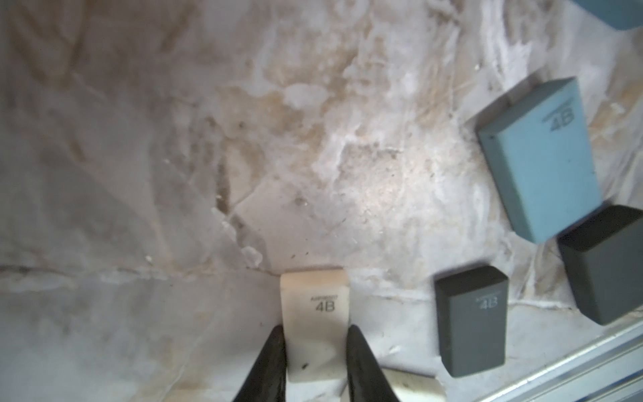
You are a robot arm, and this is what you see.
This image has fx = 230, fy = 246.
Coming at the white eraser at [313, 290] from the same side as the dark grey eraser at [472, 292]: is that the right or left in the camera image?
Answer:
right
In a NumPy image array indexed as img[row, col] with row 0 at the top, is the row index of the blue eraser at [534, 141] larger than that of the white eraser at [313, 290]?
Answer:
no
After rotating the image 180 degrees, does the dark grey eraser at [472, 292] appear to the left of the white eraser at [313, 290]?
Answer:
yes
